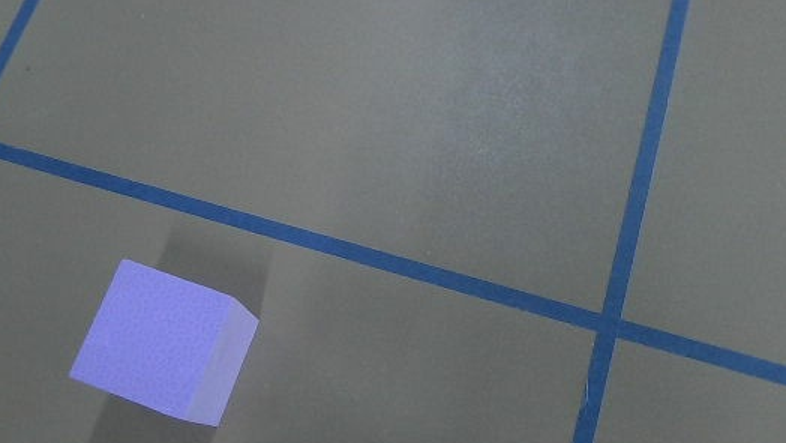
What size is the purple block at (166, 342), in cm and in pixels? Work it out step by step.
Actual size ≈ 7.8 cm
Edge pixels: (97, 315), (238, 371)
Size in the image = √((238 − 97)² + (371 − 315)²) = 152 px
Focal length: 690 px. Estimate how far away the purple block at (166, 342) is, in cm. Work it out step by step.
Distance from the camera = focal length × actual size ÷ size in the image = 690 × 7.8 ÷ 152 = 35.4 cm
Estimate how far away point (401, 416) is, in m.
0.366
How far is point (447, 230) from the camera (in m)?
0.394
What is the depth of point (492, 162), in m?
0.404
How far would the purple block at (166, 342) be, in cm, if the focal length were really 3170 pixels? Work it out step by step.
Distance from the camera = focal length × actual size ÷ size in the image = 3170 × 7.8 ÷ 152 = 162.7 cm
